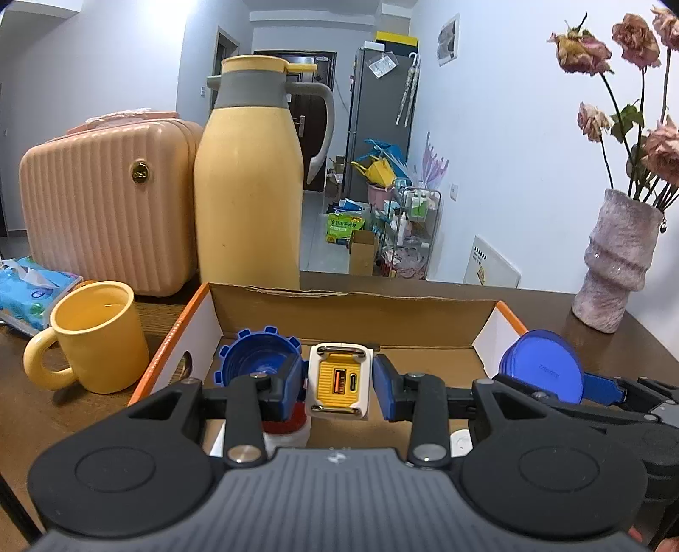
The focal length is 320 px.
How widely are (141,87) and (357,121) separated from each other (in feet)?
6.293

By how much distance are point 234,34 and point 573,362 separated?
4.196m

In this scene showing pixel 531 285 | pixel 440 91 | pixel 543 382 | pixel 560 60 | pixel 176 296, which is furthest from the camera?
pixel 440 91

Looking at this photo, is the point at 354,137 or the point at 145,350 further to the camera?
the point at 354,137

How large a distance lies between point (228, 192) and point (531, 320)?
18.35 inches

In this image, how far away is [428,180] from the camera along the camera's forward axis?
6.781 feet

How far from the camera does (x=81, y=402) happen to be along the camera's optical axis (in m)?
0.215

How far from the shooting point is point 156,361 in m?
0.196

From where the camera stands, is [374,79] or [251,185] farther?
[374,79]

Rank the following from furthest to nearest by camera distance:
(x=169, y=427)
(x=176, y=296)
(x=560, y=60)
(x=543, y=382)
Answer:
(x=176, y=296), (x=560, y=60), (x=543, y=382), (x=169, y=427)

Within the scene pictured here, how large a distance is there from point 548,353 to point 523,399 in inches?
4.97

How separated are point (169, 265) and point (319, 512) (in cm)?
37.9

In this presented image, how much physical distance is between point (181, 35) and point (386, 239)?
233.2 cm

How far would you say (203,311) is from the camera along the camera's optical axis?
0.288 m

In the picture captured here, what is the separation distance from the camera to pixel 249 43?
11.028 ft

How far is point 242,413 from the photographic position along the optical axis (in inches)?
3.01

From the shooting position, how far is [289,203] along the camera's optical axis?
364 millimetres

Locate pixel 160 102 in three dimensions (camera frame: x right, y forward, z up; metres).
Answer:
(-1.426, 1.948, 1.454)

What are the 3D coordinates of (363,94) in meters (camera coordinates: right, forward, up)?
(0.224, 2.432, 1.658)

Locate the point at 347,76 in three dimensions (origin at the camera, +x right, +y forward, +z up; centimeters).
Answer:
(12.6, 364.6, 279.8)

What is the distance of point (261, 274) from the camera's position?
0.375 m

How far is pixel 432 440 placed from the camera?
0.212ft
